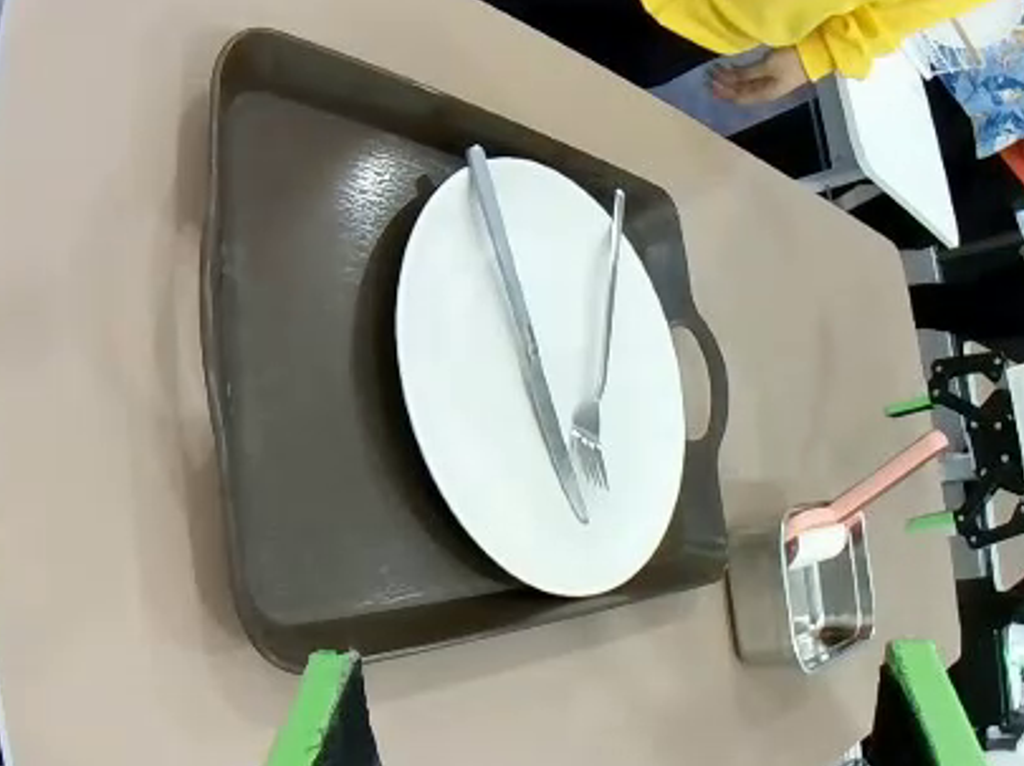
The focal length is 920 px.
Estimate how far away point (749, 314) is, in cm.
80.0
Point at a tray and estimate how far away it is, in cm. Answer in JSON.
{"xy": [350, 554], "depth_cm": 40.8}
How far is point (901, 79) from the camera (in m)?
1.559
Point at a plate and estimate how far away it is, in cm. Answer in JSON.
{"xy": [469, 408], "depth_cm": 46.7}
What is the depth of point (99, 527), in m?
0.310
